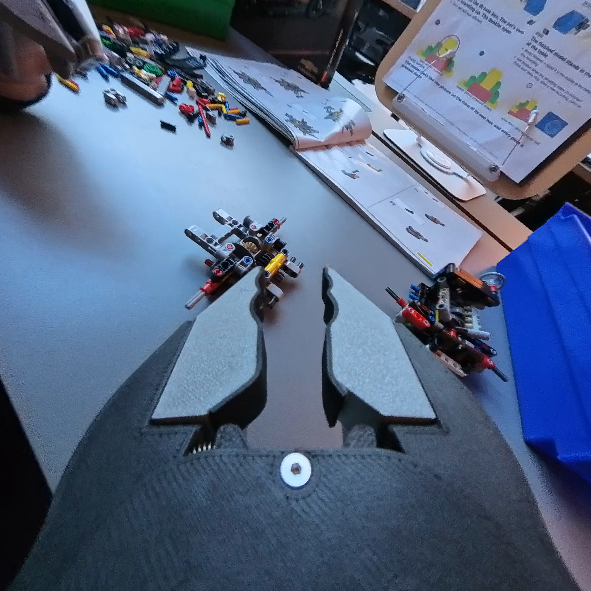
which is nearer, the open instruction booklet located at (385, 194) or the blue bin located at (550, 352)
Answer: The blue bin.
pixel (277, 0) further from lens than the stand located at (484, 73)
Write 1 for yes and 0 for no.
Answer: 1
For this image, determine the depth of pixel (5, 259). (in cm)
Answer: 15.3 cm.
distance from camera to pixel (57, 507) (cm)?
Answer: 4.8 cm.
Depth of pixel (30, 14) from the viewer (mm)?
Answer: 124 mm.
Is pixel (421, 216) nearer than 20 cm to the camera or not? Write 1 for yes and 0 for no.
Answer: 0
